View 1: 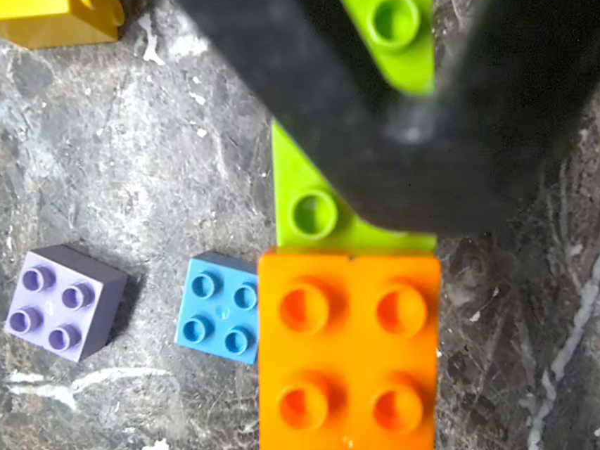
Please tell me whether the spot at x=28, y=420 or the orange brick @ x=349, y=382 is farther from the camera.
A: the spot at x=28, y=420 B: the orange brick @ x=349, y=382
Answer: A
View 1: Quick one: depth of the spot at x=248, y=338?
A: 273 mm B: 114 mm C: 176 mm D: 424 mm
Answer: C
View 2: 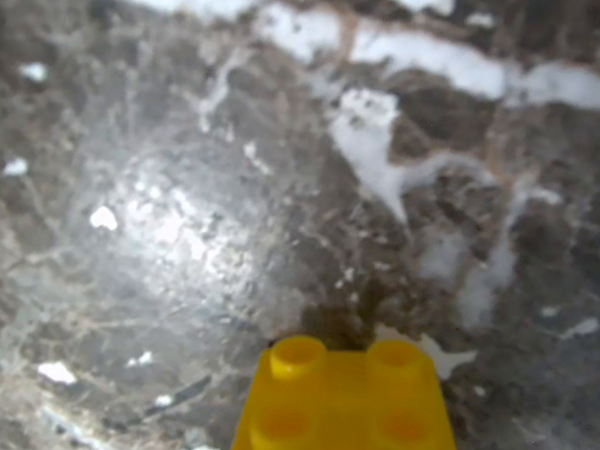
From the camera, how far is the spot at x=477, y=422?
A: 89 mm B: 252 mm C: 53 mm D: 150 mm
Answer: A
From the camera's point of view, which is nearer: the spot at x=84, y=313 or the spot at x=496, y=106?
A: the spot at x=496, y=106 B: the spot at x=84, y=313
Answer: A
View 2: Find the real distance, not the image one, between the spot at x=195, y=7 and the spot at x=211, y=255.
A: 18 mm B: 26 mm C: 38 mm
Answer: C
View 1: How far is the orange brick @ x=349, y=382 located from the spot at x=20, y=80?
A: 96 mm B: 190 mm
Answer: B
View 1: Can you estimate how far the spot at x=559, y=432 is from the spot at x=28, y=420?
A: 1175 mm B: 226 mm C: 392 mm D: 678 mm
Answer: B
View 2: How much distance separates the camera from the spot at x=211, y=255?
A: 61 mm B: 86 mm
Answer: B
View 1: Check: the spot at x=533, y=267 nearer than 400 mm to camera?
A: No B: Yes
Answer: B
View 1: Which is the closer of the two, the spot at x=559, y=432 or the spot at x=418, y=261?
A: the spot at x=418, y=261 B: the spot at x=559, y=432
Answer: A
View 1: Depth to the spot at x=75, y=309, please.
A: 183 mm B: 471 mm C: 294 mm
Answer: A
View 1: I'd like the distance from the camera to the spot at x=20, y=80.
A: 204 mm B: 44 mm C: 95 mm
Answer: A
